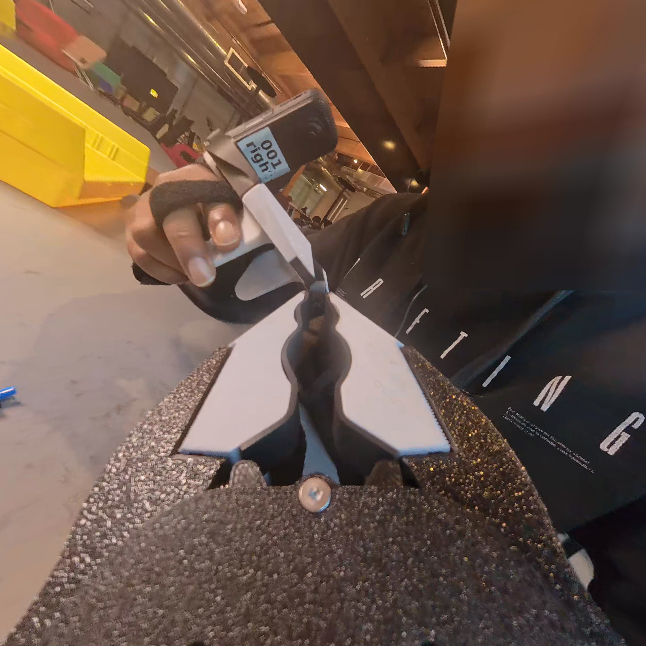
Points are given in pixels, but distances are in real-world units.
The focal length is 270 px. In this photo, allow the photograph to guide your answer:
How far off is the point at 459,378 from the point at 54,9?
5560 mm

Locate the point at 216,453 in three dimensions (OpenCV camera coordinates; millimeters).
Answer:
(-25, 30, 63)

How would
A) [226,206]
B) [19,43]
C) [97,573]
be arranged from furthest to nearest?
[19,43] > [226,206] > [97,573]

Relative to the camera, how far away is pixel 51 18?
2067 mm

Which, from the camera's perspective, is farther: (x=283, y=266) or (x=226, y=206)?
(x=283, y=266)

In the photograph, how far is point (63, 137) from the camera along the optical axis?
0.286 m

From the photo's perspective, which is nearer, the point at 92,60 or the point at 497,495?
the point at 497,495

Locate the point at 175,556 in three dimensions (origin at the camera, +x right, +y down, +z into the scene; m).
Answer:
(-0.024, 0.038, 0.044)

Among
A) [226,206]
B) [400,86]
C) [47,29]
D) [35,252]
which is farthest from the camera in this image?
[400,86]

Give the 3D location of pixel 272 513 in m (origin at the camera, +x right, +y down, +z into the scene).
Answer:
(-0.009, 0.035, 0.049)

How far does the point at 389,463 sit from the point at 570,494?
235mm

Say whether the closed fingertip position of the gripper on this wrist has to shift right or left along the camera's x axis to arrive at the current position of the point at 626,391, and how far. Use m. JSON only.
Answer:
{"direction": "right", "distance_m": 0.223}

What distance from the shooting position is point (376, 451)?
0.220 feet

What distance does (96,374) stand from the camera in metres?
0.182

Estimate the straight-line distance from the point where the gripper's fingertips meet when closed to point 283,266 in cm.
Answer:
5.1

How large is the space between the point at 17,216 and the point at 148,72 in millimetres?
5089

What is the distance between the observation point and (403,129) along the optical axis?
4.123m

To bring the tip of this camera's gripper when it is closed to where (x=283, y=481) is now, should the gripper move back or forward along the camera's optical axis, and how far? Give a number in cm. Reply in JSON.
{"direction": "forward", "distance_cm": 5.2}

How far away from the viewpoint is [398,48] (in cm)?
338.5

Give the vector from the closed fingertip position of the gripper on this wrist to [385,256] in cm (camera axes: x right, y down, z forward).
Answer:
(7.8, -6.8, 18.5)

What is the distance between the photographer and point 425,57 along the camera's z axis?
3.193 meters

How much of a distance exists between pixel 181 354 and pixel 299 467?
148 mm

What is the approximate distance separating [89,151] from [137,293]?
1.131ft

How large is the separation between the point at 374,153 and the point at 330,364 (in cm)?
526.1

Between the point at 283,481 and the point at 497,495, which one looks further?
the point at 283,481

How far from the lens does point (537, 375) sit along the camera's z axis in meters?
0.224

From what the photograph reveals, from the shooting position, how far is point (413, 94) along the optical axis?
12.615 ft
